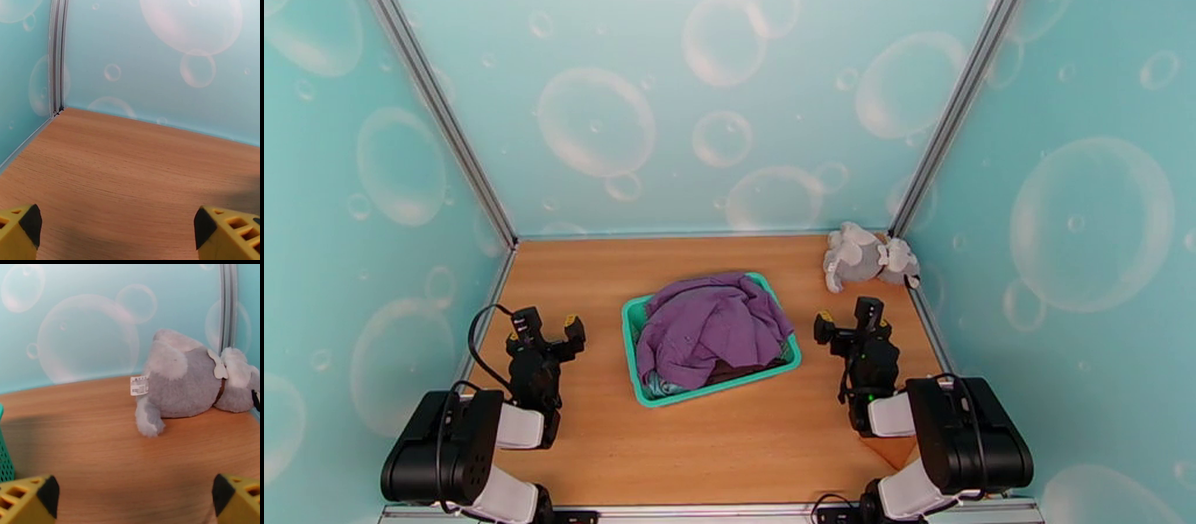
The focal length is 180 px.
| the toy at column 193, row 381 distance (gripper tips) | 19 cm. |
